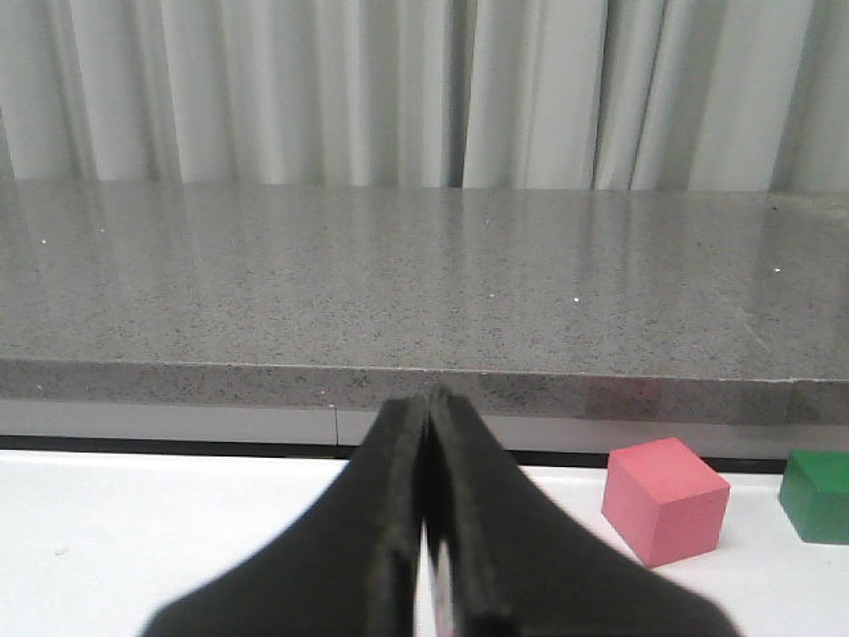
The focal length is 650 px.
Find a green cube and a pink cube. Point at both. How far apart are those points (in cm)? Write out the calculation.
Green cube: at (815, 485), depth ≈ 48.3 cm
Pink cube: at (665, 496), depth ≈ 45.5 cm
Gap in the image plane ≈ 12.0 cm
Depth gap = 48.3 − 45.5 = 2.8 cm
Total distance = √(gap in the image plane² + depth gap²) = √(12.0² + 2.8²) = 12.3 cm
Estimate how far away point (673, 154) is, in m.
1.12
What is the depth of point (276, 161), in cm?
113.0
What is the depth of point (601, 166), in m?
1.12
